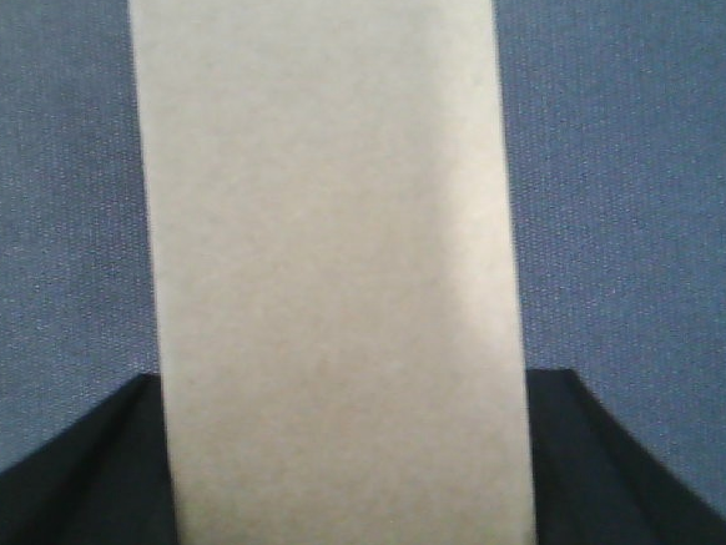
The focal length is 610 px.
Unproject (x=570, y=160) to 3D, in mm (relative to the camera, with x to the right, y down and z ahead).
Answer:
(81, -44, 241)

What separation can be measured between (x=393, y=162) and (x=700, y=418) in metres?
0.22

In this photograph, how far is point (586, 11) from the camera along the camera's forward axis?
0.781 feet

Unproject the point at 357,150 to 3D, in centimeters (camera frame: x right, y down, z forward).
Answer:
(-0.1, -1.5, 7.7)

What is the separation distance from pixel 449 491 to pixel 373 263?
0.03 metres

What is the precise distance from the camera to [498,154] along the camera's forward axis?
0.259 feet

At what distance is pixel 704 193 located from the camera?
0.24m

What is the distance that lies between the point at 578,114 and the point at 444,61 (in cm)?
18.2

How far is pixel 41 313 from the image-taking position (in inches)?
9.39

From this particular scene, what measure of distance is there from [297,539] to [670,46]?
237 mm

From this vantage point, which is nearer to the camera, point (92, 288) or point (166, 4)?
point (166, 4)

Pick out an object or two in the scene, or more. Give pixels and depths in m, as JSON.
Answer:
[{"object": "box", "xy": [331, 263], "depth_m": 0.078}]

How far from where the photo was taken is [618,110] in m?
0.24

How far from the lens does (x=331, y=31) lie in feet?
0.25

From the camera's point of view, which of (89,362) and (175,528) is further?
(89,362)

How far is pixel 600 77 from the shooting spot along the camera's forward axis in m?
0.24

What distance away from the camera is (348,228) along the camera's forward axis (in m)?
0.08
